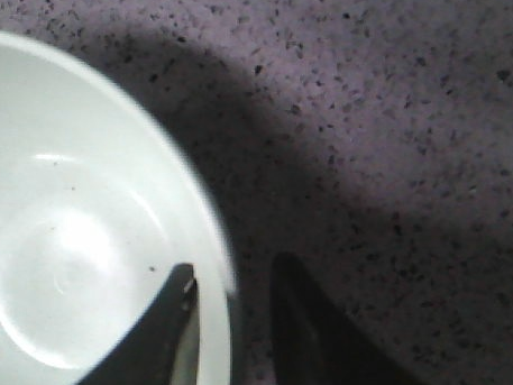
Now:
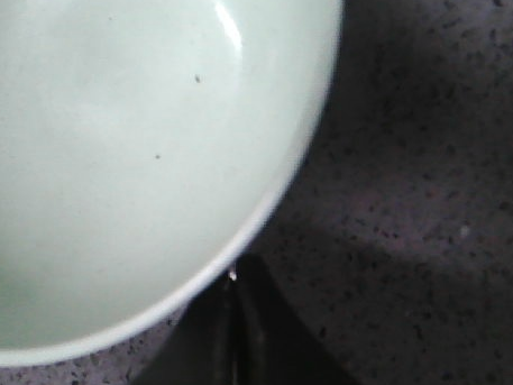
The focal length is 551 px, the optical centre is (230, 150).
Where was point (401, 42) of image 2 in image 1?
[313, 261]
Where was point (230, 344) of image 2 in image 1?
on the gripper
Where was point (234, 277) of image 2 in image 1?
on the gripper
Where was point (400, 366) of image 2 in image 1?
out of view
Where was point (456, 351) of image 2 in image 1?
out of view
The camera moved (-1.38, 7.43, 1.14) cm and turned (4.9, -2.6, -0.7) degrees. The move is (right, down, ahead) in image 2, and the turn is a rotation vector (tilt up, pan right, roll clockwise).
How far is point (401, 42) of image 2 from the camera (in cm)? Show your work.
Match in image 1: (313, 261)
Lens distortion: small
With the camera's turn undone = (313, 261) rotated by (-4.9, 2.6, 0.7) degrees = (339, 313)
Parallax in y = 313 - 42 = 271 px
Pixels from centre = 313 - 150 = 163 px
Depth = (focal length * move down - pixels from centre * move ahead) / parallax = (551 * 7.43 - 163 * 1.14) / 271 = (4093.93 - 185.82) / 271 = 3908.11 / 271 = 14.4 cm
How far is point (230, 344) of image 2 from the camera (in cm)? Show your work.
Match in image 1: it moves with the camera, so can't triangulate
Estimated depth: about 8.6 cm
